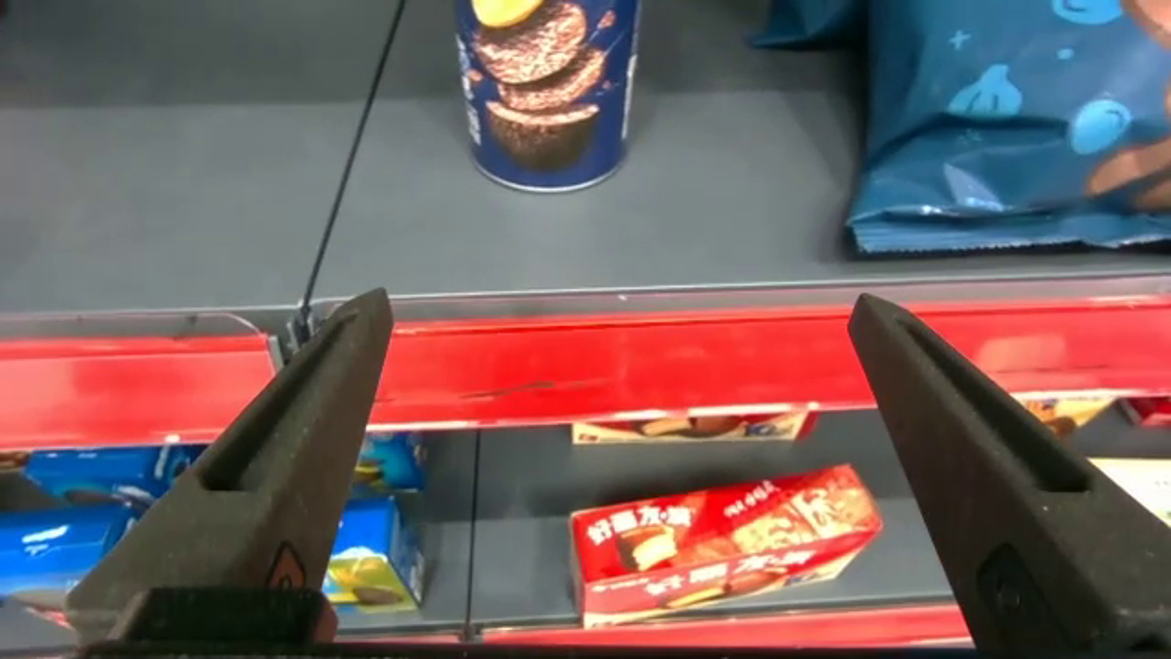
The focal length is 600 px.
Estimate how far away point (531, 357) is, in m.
0.206
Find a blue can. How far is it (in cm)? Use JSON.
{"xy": [546, 48], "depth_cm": 20.7}
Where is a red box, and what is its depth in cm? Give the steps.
Position in the image: (701, 548)
Endpoints: (577, 571), (881, 518)
Span in pixels = √((881 - 577)² + (571 - 518)²) = 309 px
Real span ≈ 24.2 cm
Depth = focal length · real span / span in pixels = 600 · 24.2 / 309 = 47.0 cm
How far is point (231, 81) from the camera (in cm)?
30.0
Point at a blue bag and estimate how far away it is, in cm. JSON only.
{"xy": [1018, 143], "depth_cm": 18.8}
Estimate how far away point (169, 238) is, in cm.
22.6
